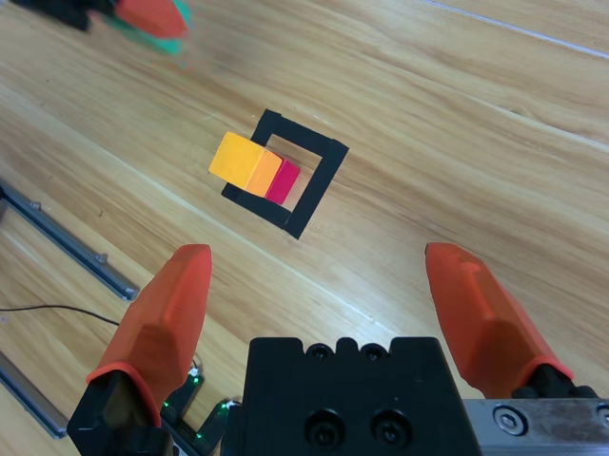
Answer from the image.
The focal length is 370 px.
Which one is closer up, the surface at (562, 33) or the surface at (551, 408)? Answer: The surface at (551, 408)
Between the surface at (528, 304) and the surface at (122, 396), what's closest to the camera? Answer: The surface at (122, 396)
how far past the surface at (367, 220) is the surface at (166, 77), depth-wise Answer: ~3 inches
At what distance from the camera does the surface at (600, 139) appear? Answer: ~12 inches
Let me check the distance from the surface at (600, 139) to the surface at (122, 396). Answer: ~15 inches
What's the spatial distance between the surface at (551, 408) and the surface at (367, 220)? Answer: ~11 inches
